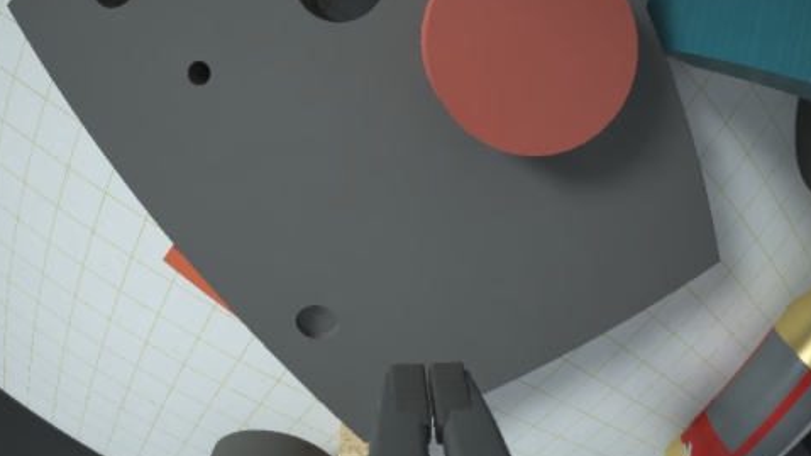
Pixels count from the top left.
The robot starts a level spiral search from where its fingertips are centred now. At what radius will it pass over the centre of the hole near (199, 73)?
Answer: about 0.08 m
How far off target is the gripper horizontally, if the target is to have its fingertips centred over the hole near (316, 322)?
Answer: about 0.03 m
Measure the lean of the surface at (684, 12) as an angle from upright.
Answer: about 0°
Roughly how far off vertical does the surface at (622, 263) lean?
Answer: about 90°
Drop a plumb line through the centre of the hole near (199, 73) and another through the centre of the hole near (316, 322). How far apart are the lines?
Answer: about 0.08 m
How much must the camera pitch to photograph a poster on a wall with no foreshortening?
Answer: about 65°
